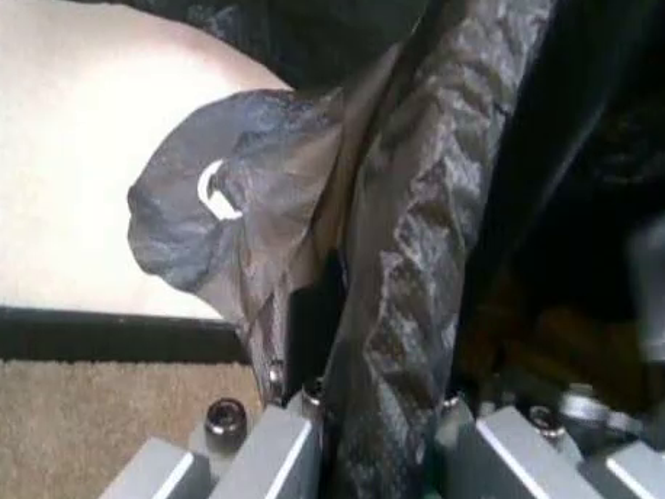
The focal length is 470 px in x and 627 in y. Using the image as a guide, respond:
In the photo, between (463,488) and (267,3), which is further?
(267,3)

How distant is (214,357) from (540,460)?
21.17 inches

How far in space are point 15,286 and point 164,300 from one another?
0.14 m

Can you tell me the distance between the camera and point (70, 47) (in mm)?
332

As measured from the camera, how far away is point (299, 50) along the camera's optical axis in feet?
1.23

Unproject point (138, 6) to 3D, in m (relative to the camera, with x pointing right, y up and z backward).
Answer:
(-0.131, 0.123, -0.314)

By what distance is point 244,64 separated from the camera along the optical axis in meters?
0.39

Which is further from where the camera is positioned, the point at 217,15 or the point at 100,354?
the point at 100,354

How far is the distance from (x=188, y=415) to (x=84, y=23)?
32.4 cm

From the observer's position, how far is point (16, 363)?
1.477 ft

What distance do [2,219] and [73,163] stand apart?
71mm

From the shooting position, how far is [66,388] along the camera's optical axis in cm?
46.5

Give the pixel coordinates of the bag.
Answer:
[415,258]

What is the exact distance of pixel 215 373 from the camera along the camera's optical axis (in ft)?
1.89

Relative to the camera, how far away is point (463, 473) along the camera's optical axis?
0.09m

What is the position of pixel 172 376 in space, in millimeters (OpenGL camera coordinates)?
(-189, -112, -540)

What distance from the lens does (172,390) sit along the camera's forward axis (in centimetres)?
52.8
